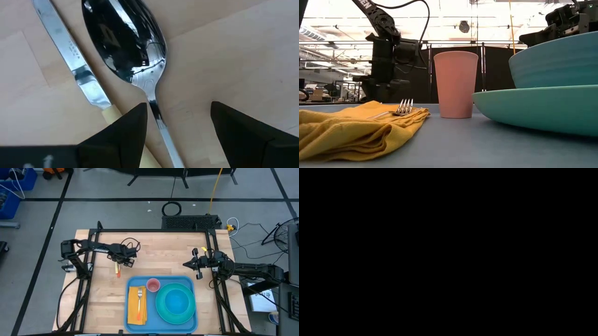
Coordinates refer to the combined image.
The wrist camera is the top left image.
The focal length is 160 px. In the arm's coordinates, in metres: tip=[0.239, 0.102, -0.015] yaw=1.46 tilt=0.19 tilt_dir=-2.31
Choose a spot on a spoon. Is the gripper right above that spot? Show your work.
Spoon: at (127, 31)
Where the gripper would land: (178, 107)
Gap right in the image ≈ -0.028 m
Gap up in the image ≈ 0.048 m
Image right, in the arm's axes = (cos(yaw), sin(yaw)) = (cos(1.46), sin(1.46)) = (0.111, 0.994)
Image up, in the arm's axes = (-sin(yaw), cos(yaw)) = (-0.994, 0.111)
Move = gap right × image right + gap up × image up = -0.028 × (0.111, 0.994) + 0.048 × (-0.994, 0.111) = (-0.051, -0.023) m
Target = tip + move = (0.239, 0.102) + (-0.051, -0.023) = (0.188, 0.079) m
Length of the move = √((-0.051)² + (-0.023)²) = 0.056 m
Lined up (within 0.02 m)? 0.056 ≥ 0.02, so no
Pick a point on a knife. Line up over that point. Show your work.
Knife: at (66, 42)
Where the gripper would land: (178, 107)
Gap right in the image ≈ -0.072 m
Gap up in the image ≈ 0.042 m
Image right, in the arm's axes = (cos(yaw), sin(yaw)) = (cos(1.46), sin(1.46)) = (0.111, 0.994)
Image up, in the arm's axes = (-sin(yaw), cos(yaw)) = (-0.994, 0.111)
Move = gap right × image right + gap up × image up = -0.072 × (0.111, 0.994) + 0.042 × (-0.994, 0.111) = (-0.050, -0.067) m
Target = tip + move = (0.239, 0.102) + (-0.050, -0.067) = (0.189, 0.035) m
Length of the move = √((-0.050)² + (-0.067)²) = 0.084 m
Lined up before the move (within 0.02 m)? 0.084 ≥ 0.02, so no
